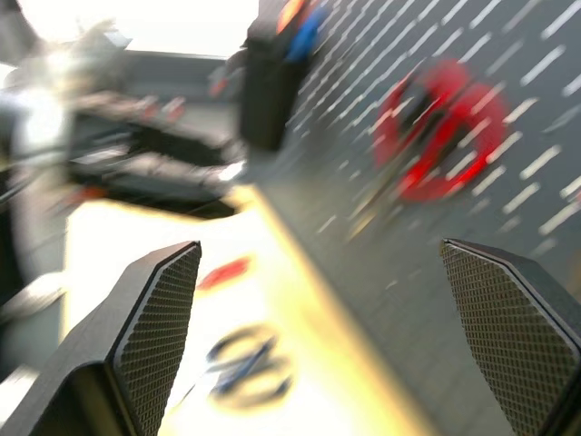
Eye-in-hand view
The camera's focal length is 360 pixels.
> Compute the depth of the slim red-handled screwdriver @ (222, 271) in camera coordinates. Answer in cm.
The range from the camera to the slim red-handled screwdriver @ (222, 271) is 47.3 cm.
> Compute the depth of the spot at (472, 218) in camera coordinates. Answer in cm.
The range from the camera to the spot at (472, 218) is 23.4 cm.
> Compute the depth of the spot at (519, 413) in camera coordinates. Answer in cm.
The range from the camera to the spot at (519, 413) is 7.2 cm.
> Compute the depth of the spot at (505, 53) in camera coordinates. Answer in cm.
The range from the camera to the spot at (505, 53) is 20.2 cm.
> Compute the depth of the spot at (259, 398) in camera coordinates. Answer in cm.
The range from the camera to the spot at (259, 398) is 33.6 cm.
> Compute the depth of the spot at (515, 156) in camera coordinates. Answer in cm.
The range from the camera to the spot at (515, 156) is 20.5 cm.
